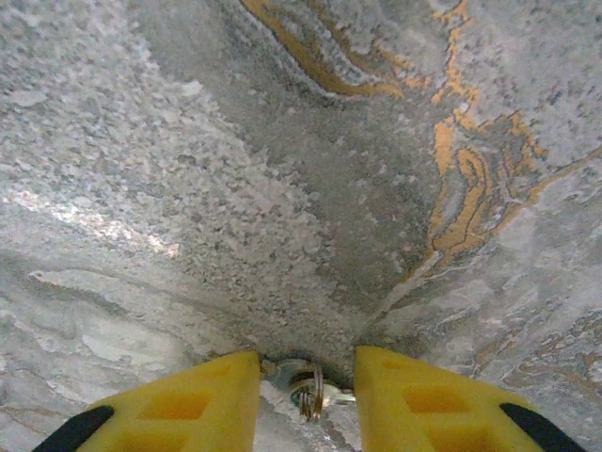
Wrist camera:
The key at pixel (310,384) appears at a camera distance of 9.2 cm.
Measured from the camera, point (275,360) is 9.3 cm away.
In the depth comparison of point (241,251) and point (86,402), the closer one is point (241,251).
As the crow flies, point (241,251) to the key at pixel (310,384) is 4.0 cm.
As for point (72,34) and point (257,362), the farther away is point (257,362).
